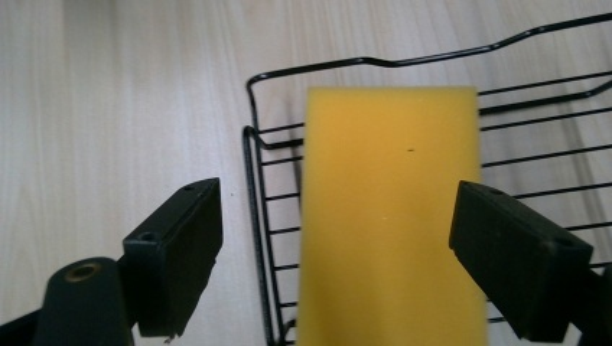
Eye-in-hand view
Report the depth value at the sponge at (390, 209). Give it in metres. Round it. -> About 0.12 m from the camera.
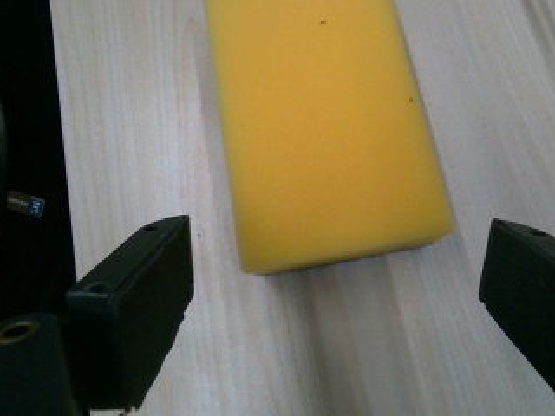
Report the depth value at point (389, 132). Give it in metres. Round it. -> About 0.12 m from the camera.
